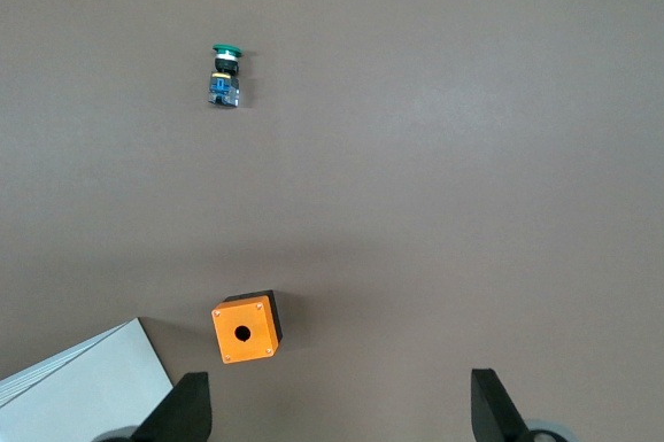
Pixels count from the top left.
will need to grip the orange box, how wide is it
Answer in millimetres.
85

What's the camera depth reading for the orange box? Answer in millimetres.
605

